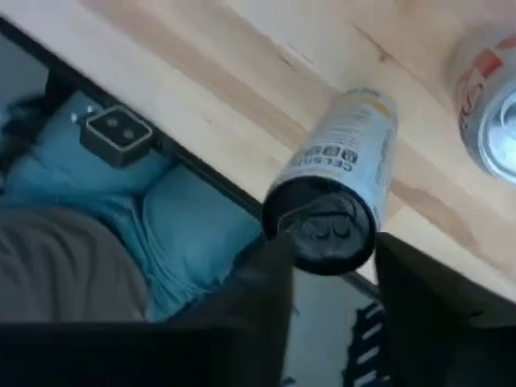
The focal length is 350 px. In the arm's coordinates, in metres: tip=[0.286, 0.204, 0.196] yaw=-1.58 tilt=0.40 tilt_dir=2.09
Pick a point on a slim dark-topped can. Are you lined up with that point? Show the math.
Slim dark-topped can: at (337, 184)
Where the gripper would land: (410, 88)
Offset right in the image ≈ -0.013 m
Offset up in the image ≈ -0.001 m
Image right, in the arm's axes = (cos(yaw), sin(yaw)) = (cos(-1.58), sin(-1.58)) = (-0.009, -1.000)
Image up, in the arm's axes = (-sin(yaw), cos(yaw)) = (1.000, -0.009)
Move = offset right * image right + offset up * image up = -0.013 * (-0.009, -1.000) + (-0.001) * (1.000, -0.009) = (-0.001, 0.013) m
New position = tip + move = (0.286, 0.204) + (-0.001, 0.013) = (0.285, 0.217) m
Length of the move = sqrt((-0.001)^2 + 0.013^2) = 0.013 m
Lined up (within 0.02 m)? 0.013 < 0.02, so yes
